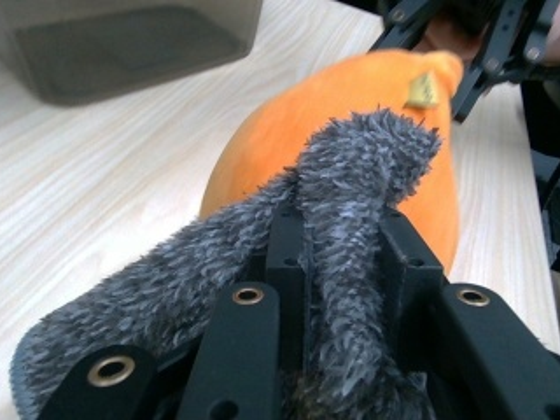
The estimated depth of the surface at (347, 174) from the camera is 95mm.
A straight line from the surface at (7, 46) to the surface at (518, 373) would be 309mm long.
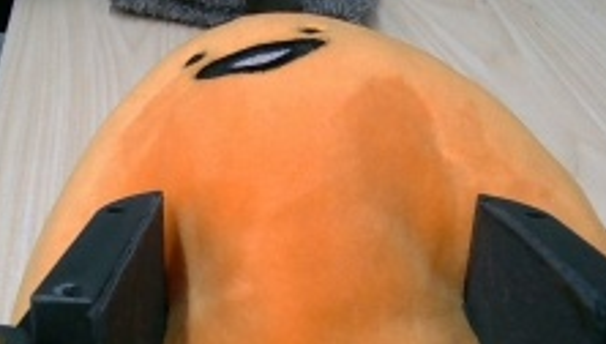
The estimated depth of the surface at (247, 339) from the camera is 85mm.
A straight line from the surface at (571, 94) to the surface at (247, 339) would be 241mm long.
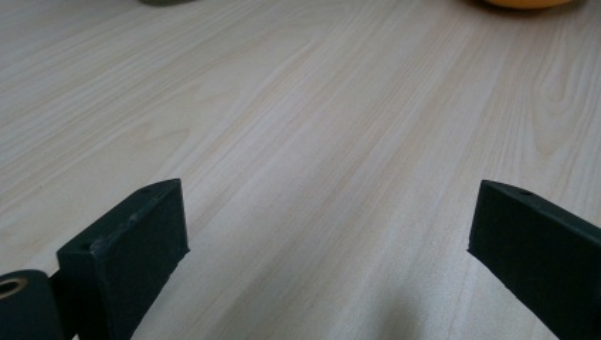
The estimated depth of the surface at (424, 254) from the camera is 130mm.
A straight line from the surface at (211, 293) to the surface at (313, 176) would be 69mm long.
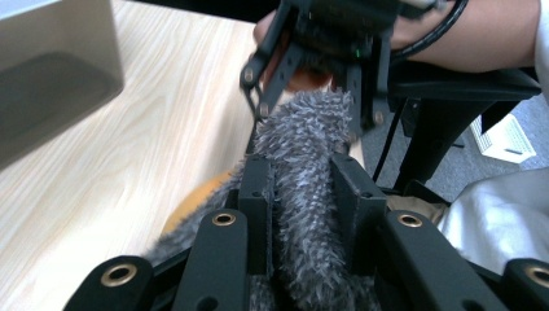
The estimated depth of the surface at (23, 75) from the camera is 215mm.
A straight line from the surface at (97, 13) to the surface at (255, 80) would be 186mm long.
